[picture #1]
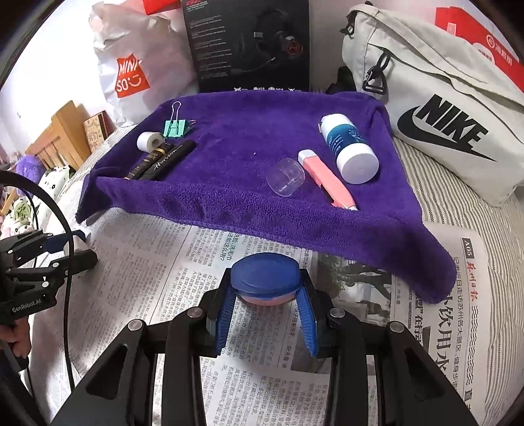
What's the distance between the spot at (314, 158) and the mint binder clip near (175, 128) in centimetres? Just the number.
19.8

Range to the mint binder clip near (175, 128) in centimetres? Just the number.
23.8

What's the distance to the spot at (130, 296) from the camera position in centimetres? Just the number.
12.5

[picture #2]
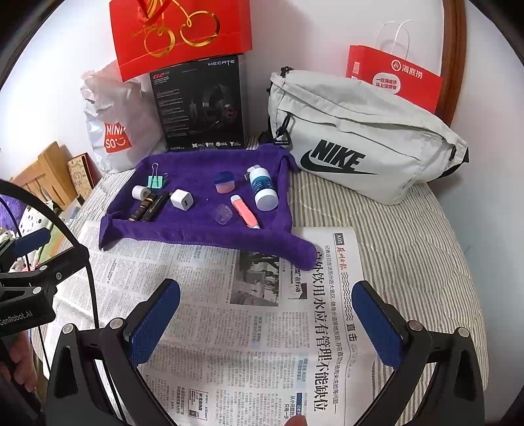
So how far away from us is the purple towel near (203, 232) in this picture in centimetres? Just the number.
26.6

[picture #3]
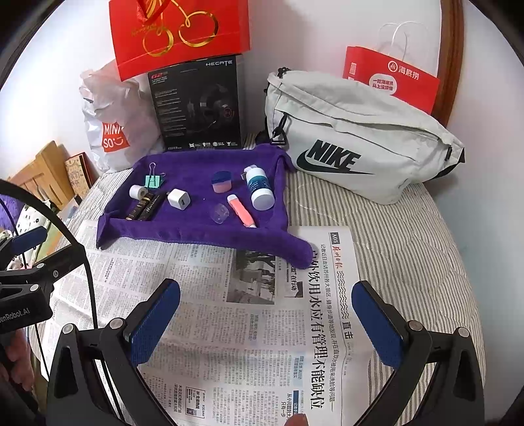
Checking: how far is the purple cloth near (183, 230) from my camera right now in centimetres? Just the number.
26.7

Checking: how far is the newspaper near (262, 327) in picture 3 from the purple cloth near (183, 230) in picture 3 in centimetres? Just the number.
16.8

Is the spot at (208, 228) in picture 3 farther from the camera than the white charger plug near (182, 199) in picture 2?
No

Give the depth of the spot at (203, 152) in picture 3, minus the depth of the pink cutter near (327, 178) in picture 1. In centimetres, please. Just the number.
24.2

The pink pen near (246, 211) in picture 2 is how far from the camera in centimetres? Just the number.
31.1

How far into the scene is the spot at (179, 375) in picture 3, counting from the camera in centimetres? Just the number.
16.8

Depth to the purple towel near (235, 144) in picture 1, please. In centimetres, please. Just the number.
21.5

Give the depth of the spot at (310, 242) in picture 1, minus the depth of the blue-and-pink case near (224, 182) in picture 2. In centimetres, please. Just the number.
-20.6

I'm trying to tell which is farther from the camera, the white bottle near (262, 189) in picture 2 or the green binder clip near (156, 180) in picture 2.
green binder clip

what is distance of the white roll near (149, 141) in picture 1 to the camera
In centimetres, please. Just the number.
20.7

